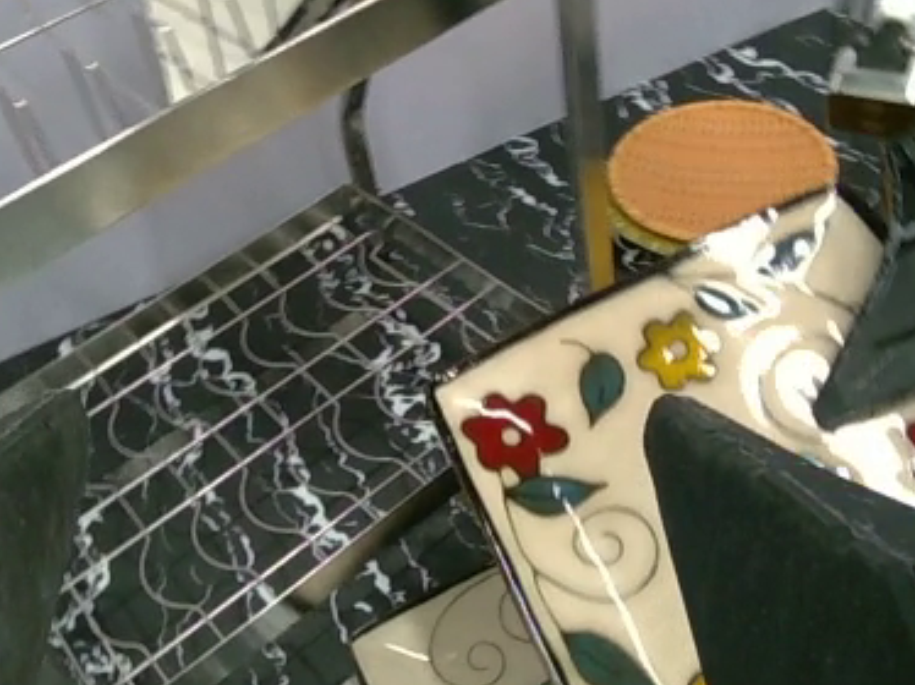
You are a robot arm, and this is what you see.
> Compute the depth of the cream floral plate @ [740, 326] in camera coordinates.
0.41 metres
> Relative to the hand, does the cream floral plate @ [740, 326] fall on the left or right?
right
